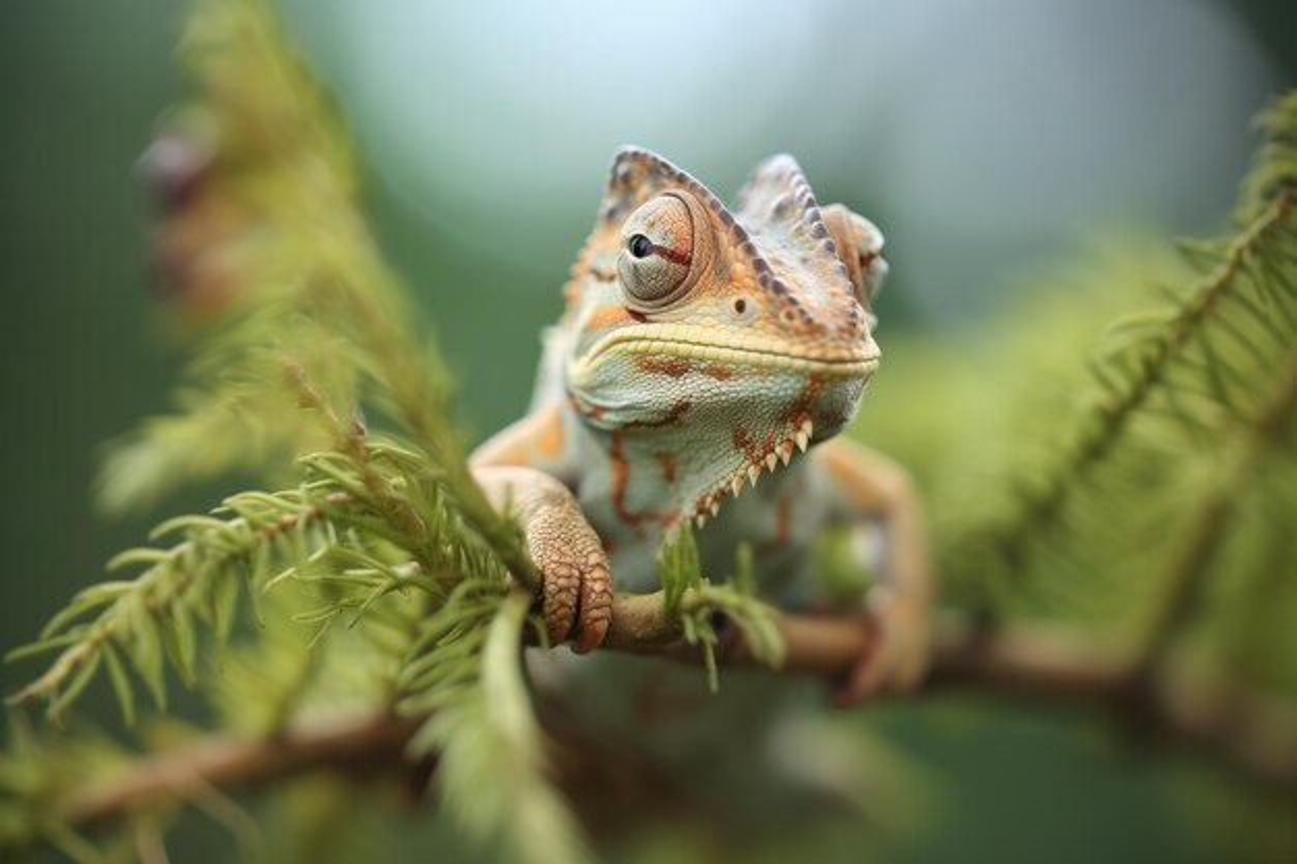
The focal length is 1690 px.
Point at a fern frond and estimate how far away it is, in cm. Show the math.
Location: (262, 554)
Endpoints: (17, 653), (452, 500)
Apparent span = sqrt((452 - 17)^2 + (653 - 500)^2) = 461 px
True span ≈ 4.8 cm
Depth = focal length * true span / apparent span = 1690 * 4.8 / 461 = 17.6 cm
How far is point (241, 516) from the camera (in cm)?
17.6
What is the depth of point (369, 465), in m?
0.173
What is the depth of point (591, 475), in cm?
22.7
